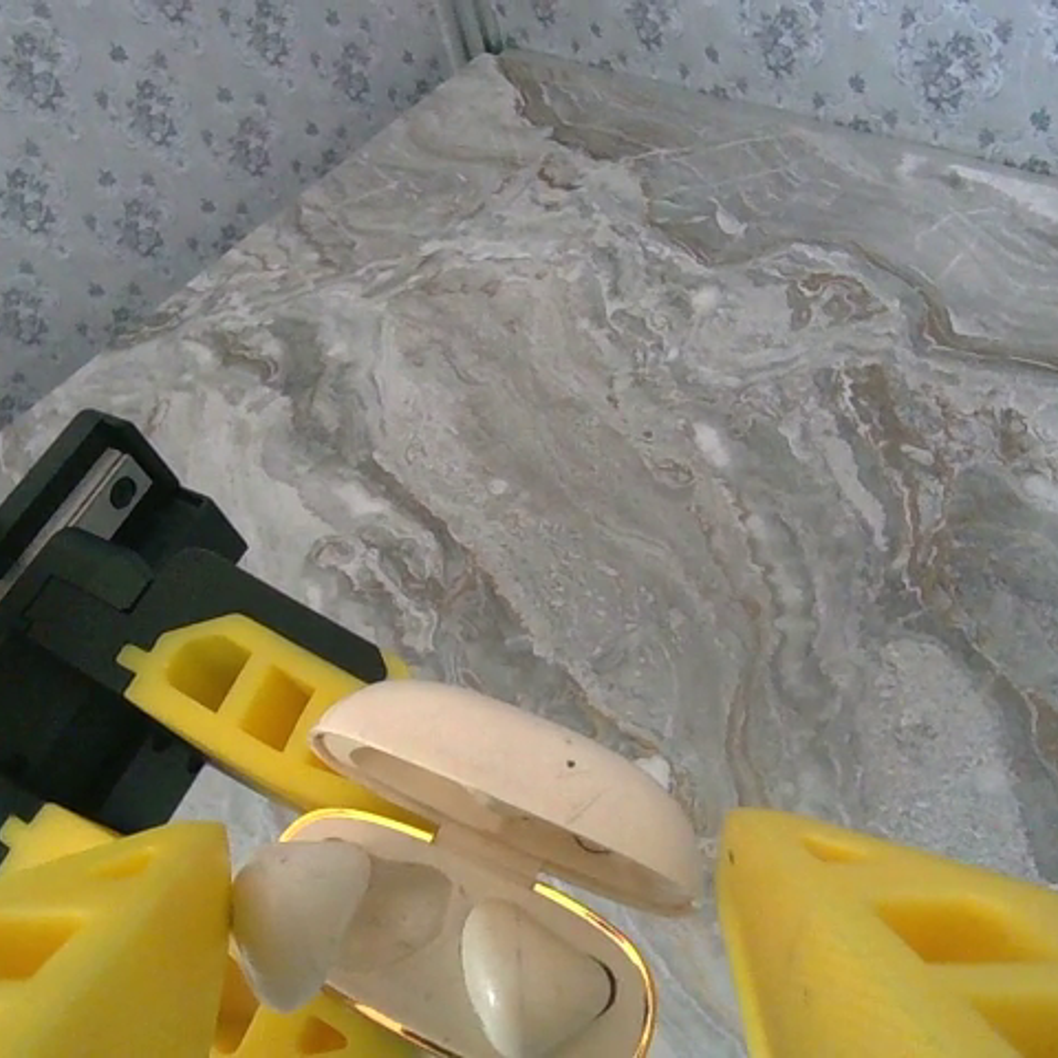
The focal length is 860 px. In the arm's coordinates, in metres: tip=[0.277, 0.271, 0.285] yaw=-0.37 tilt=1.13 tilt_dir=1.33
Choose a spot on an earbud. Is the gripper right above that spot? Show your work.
Earbud: pixel (516, 1012)
Spot straight below the gripper: (508, 892)
Offset right in the image ≈ 0.000 m
Offset up in the image ≈ -0.013 m
Image right, in the arm's axes = (cos(yaw), sin(yaw)) = (cos(-0.37), sin(-0.37)) = (0.932, -0.362)
Image up, in the arm's axes = (-sin(yaw), cos(yaw)) = (0.362, 0.932)
Move = offset right · image right + offset up · image up = 0.000 · (0.932, -0.362) + (-0.013) · (0.362, 0.932) = (-0.005, -0.012) m
Goal = tip + move = (0.277, 0.271) + (-0.005, -0.012) = (0.272, 0.259) m
Length of the move = √((-0.005)² + (-0.012)²) = 0.013 m
Lined up (within 0.02 m)? 0.013 < 0.02, so yes
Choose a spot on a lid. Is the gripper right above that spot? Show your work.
Lid: pixel (461, 759)
Spot straight below the gripper: (508, 892)
Offset right in the image ≈ -0.001 m
Offset up in the image ≈ 0.010 m
Image right, in the arm's axes = (cos(yaw), sin(yaw)) = (cos(-0.37), sin(-0.37)) = (0.932, -0.362)
Image up, in the arm's axes = (-sin(yaw), cos(yaw)) = (0.362, 0.932)
Move = offset right · image right + offset up · image up = -0.001 · (0.932, -0.362) + 0.010 · (0.362, 0.932) = (0.003, 0.010) m
Goal = tip + move = (0.277, 0.271) + (0.003, 0.010) = (0.280, 0.281) m
Length of the move = √(0.003² + 0.010²) = 0.010 m
Lined up (within 0.02 m)? 0.010 < 0.02, so yes
